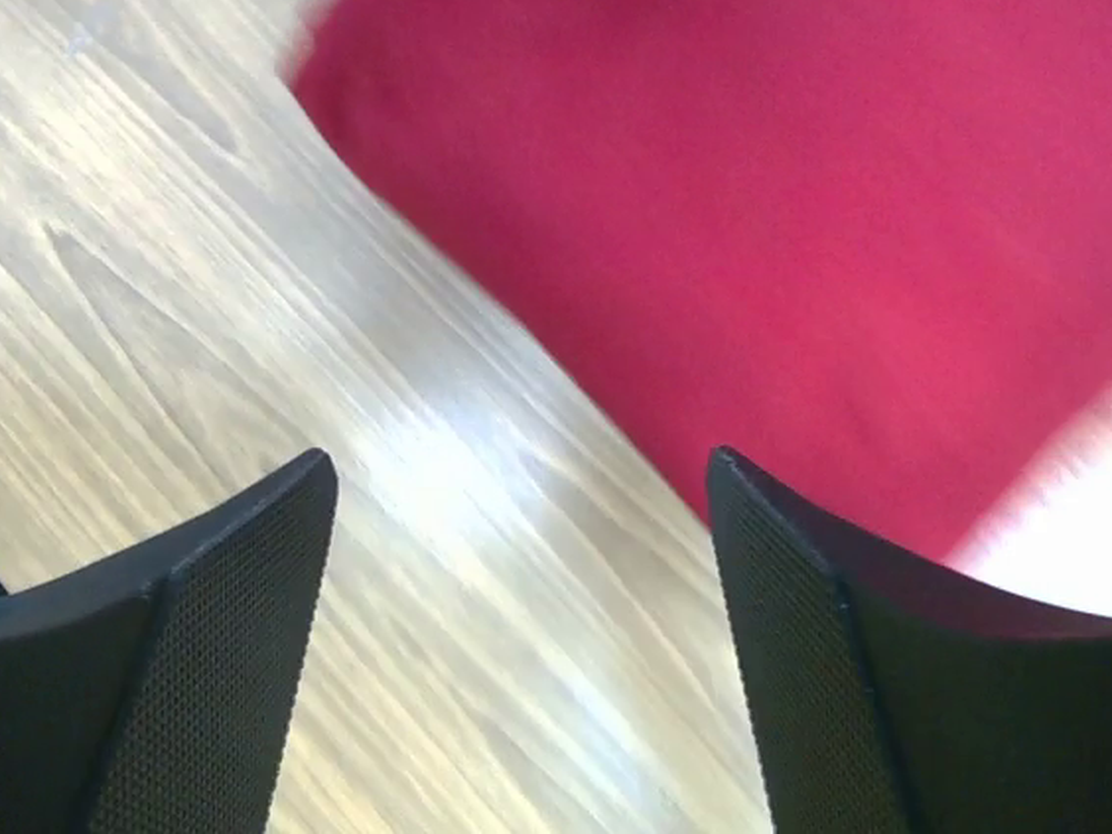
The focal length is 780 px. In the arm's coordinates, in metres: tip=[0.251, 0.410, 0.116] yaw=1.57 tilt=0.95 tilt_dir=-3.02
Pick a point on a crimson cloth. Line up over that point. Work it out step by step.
Crimson cloth: pixel (807, 162)
Going straight down, the gripper lands at: (584, 446)
Offset right in the image ≈ 0.071 m
Offset up in the image ≈ 0.084 m
Image right, in the arm's axes = (cos(yaw), sin(yaw)) = (cos(1.57), sin(1.57)) = (0.001, 1.000)
Image up, in the arm's axes = (-sin(yaw), cos(yaw)) = (-1.000, 0.001)
Move = offset right * image right + offset up * image up = 0.071 * (0.001, 1.000) + 0.084 * (-1.000, 0.001) = (-0.084, 0.071) m
Goal = tip + move = (0.251, 0.410) + (-0.084, 0.071) = (0.167, 0.481) m
Distance to move = sqrt((-0.084)^2 + 0.071^2) = 0.110 m
Lined up before the move (within 0.02 m)? 0.110 >= 0.02, so no
